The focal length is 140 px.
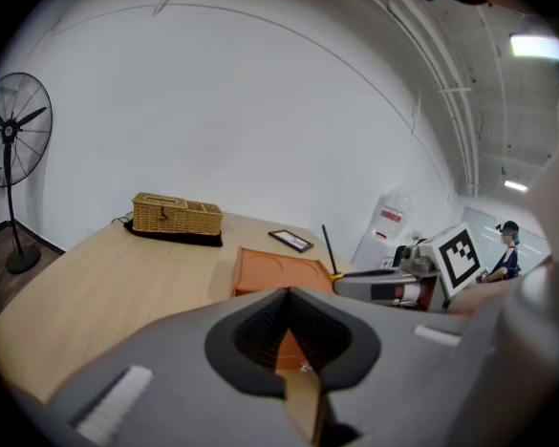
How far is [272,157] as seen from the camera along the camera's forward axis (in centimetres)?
83.2

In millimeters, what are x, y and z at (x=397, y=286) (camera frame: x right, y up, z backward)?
(134, -73, -130)

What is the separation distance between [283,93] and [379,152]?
0.936 meters

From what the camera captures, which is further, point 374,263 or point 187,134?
point 374,263

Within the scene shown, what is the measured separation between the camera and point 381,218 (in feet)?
3.895

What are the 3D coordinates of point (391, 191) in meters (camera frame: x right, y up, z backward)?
(1.102, 0.311, -1.183)

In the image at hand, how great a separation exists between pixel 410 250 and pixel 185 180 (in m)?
0.978

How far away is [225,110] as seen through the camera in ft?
2.168

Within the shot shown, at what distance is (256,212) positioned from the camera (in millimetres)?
931

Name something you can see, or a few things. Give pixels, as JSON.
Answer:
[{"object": "screwdriver", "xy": [329, 251]}]

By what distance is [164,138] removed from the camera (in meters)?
0.616

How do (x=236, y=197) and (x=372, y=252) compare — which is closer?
(x=236, y=197)

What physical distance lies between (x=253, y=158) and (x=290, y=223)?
0.508 meters

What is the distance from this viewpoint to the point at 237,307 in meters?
0.080

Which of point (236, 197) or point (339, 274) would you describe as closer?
point (339, 274)

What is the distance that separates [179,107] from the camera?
0.576 metres

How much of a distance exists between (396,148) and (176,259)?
178.0 centimetres

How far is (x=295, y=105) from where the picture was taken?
29.35 inches
